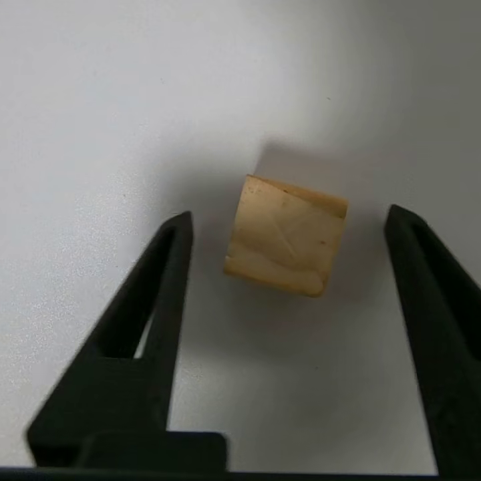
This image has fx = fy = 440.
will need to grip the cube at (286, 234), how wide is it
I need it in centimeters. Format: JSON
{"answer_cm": 2.6}
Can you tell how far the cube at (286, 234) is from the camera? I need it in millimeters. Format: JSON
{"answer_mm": 104}
